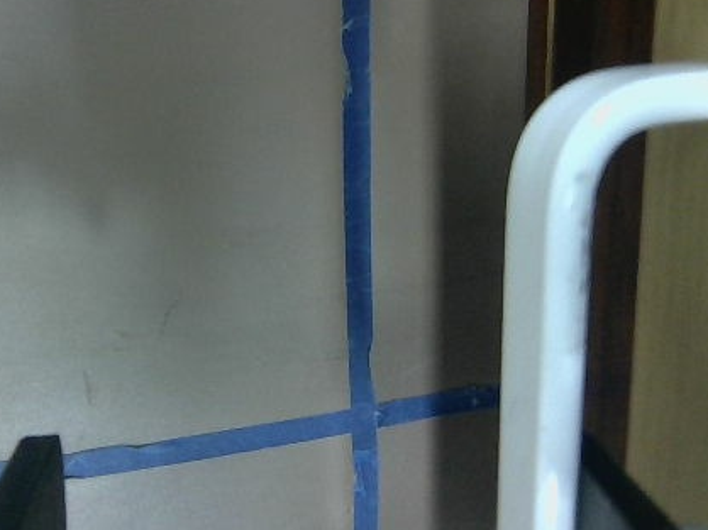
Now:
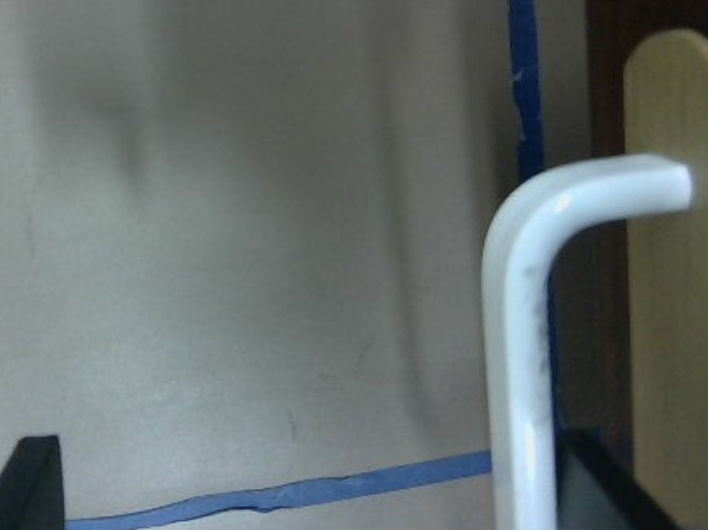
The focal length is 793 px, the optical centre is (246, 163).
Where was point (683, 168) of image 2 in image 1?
moved
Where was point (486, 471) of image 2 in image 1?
[298, 441]
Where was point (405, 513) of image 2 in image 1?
[206, 485]
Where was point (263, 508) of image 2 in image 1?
hidden
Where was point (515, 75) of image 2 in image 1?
[345, 23]
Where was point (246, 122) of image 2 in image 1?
[50, 47]
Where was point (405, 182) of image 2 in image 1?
[224, 128]
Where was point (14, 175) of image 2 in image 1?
out of view
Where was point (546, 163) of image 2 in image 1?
[371, 119]
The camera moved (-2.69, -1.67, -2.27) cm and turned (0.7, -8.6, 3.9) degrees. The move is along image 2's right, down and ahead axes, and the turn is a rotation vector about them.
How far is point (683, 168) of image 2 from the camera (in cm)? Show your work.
Match in image 1: it moved, so can't triangulate
Depth by eye ~ 17.0 cm
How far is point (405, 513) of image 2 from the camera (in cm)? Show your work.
Match in image 1: (206, 485)
Lens distortion: small
Without the rotation = (206, 485) rotated by (-0.7, 8.6, -3.9) degrees = (348, 496)
Disparity in x = 348 - 405 = -57 px
Pixels from centre = 348 - 246 = 102 px
Depth = (focal length * move right - pixels from centre * move ahead) / disparity = (793 * (-2.69) - 102 * (-2.27)) / (-57) = (-2133.17 - (-231.54)) / (-57) = -1901.63 / (-57) = 33.4 cm
